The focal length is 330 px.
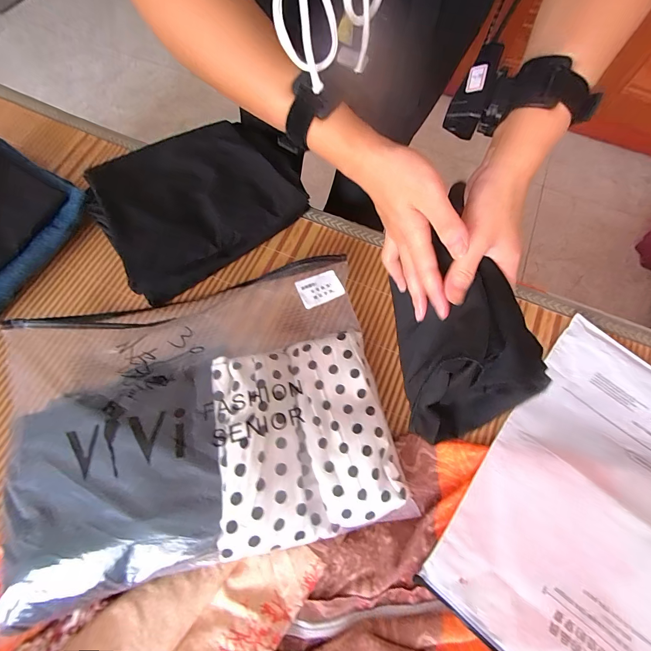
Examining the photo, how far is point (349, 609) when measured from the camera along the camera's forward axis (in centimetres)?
35.9

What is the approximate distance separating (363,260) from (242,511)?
0.370 meters

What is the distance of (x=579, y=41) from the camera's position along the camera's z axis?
22.4 centimetres

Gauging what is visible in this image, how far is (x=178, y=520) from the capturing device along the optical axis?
32.5 cm

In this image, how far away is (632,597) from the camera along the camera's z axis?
35.3 centimetres

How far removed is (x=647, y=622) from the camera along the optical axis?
1.125 ft

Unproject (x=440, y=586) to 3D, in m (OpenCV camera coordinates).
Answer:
(0.125, 0.283, 0.365)

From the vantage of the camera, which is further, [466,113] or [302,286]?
[302,286]

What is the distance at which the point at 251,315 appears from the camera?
0.483 meters

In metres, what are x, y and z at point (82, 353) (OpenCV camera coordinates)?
(-0.344, 0.038, 0.464)

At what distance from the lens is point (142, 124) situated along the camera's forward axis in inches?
45.04

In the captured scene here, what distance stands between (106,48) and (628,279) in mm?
2102

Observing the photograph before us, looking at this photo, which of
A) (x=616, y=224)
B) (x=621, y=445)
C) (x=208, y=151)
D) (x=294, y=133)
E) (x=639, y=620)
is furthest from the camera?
(x=616, y=224)

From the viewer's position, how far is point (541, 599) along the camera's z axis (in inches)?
14.17

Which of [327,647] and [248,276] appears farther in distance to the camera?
[248,276]

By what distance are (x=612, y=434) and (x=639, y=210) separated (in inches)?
41.64

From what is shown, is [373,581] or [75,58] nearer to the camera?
[373,581]

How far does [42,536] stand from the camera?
331mm

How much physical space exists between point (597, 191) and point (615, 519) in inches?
46.25

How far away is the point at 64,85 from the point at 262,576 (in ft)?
5.874

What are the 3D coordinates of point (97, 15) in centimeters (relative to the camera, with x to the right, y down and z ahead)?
(-96.7, -131.6, 134.4)

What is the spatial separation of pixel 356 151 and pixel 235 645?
0.476m

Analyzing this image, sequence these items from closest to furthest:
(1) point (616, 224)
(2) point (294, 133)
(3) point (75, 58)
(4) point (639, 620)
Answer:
(2) point (294, 133) < (4) point (639, 620) < (1) point (616, 224) < (3) point (75, 58)
